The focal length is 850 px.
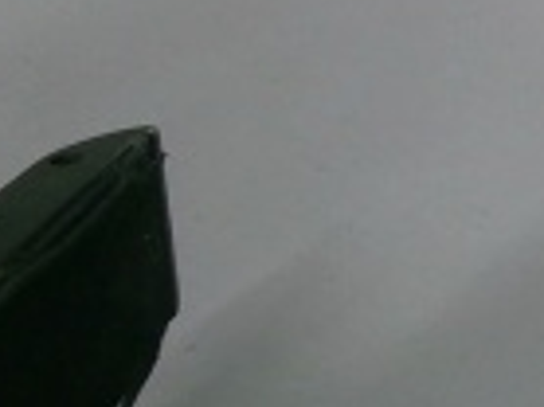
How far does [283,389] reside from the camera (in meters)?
0.122

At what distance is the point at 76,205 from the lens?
3.08 inches

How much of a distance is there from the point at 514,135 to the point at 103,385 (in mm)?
82

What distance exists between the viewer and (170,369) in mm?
125

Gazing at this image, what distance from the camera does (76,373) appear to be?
0.077 meters

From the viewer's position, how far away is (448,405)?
4.66 inches

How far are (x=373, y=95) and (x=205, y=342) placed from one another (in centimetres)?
4.8

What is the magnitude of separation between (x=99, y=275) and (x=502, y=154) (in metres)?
0.077

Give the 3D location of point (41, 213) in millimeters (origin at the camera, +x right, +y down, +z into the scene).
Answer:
(-18, 1, 76)

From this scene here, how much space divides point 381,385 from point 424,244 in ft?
0.073

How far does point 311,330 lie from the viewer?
125mm

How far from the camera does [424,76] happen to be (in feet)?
0.470

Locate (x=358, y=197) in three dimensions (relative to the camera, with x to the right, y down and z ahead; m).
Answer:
(0.014, -0.001, 0.134)

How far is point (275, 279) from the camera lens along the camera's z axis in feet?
0.425

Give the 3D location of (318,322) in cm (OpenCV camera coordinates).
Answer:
(0.7, 1.7, 12.6)

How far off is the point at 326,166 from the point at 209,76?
1.03 inches

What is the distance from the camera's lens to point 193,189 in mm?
137
